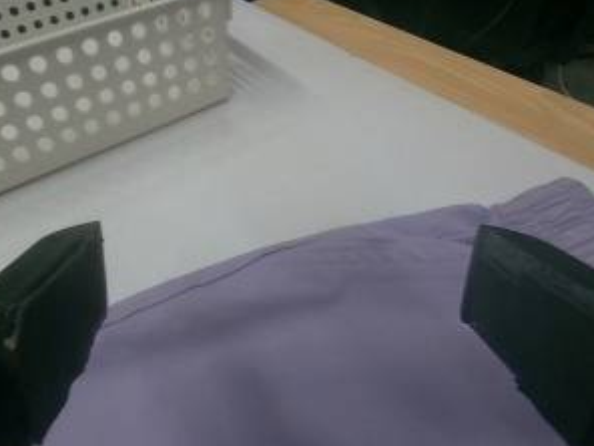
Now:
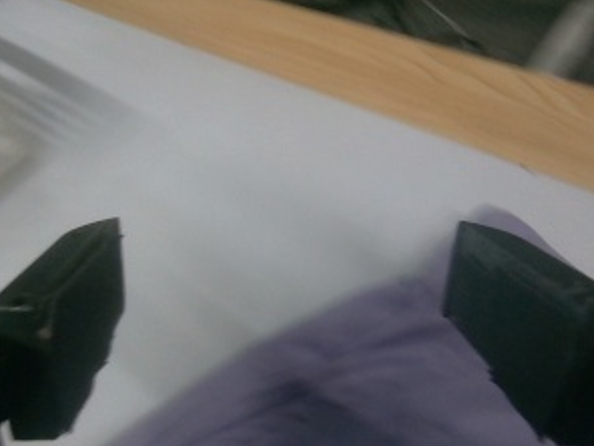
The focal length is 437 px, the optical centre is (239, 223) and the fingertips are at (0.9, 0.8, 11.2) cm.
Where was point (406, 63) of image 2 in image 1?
[527, 100]
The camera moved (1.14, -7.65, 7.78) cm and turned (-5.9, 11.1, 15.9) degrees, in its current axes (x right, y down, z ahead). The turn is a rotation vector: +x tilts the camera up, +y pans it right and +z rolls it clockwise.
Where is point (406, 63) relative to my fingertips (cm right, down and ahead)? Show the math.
Same point in image 1: (527, 100)
Lens distortion: small
Without the rotation = (527, 100) rotated by (5.9, -11.1, -15.9) degrees = (381, 4)
Shift in y = 4 − 63 = -59 px
Pixels from centre = 4 − 223 = -219 px
Depth = (focal length × move down − pixels from centre × move ahead) / shift = (437 × (-7.65) − (-219) × 7.78) / (-59) = (-3343.05 − (-1703.82)) / (-59) = -1639.23 / (-59) = 27.8 cm
Right of the camera = (x − centre x) × depth / focal length = (406 − 239) × 27.8 / 437 = 10.6 cm
Down from the camera = (y − centre y) × depth / focal length = (63 − 223) × 27.8 / 437 = -10.2 cm
From the fingertips = (right, down, depth) − fingertips = (10.6, -10.2, 27.8) − (0.9, 0.8, 11.2) = (9.7, -11.0, 16.6) cm
Is that point where the fingertips would close? no
